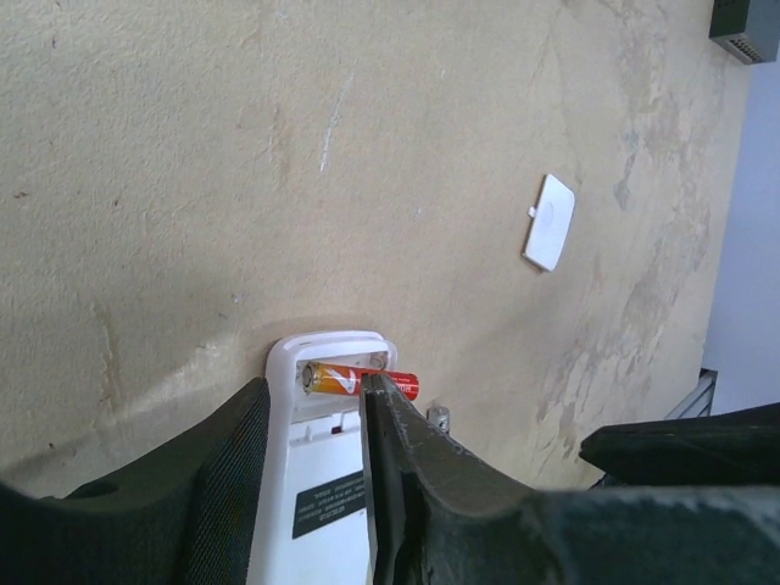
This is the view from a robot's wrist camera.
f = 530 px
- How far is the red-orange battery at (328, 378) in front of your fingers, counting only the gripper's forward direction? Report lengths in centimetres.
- Around 1.8 centimetres
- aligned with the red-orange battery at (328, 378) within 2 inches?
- Yes
